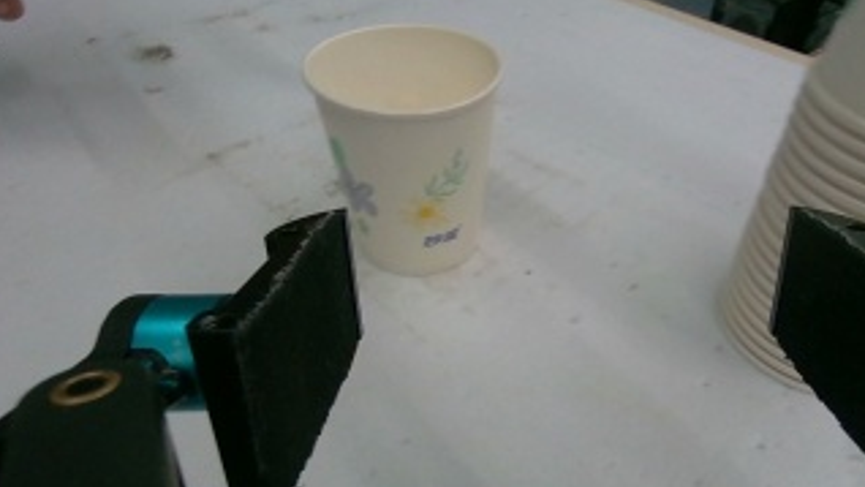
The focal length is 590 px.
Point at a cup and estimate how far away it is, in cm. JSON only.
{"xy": [409, 142], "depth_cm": 20.1}
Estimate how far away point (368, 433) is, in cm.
19.3
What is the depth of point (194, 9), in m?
0.45
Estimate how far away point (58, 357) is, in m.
0.21
